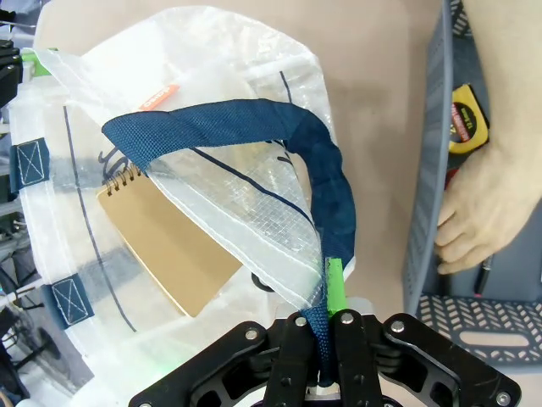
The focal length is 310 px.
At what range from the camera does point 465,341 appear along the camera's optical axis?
0.216 m

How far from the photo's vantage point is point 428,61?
255 millimetres

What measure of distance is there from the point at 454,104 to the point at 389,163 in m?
0.093

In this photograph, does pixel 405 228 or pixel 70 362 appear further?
pixel 70 362

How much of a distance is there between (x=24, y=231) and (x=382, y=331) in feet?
7.238

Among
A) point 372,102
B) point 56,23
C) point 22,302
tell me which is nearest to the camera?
point 372,102

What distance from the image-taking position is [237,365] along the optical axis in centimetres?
9.1

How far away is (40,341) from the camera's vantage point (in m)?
2.018

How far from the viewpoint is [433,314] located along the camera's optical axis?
0.869 feet

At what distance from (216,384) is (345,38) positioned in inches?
12.60

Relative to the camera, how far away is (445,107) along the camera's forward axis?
0.543ft

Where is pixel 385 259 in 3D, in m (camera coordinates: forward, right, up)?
(0.325, 0.127, -0.055)

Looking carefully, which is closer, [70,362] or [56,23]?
[56,23]

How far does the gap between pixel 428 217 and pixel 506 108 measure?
3.89 inches

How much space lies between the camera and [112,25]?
0.348 m

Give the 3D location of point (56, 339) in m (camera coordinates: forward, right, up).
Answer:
(1.912, -1.768, -1.066)

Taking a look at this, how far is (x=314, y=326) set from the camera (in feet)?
0.335
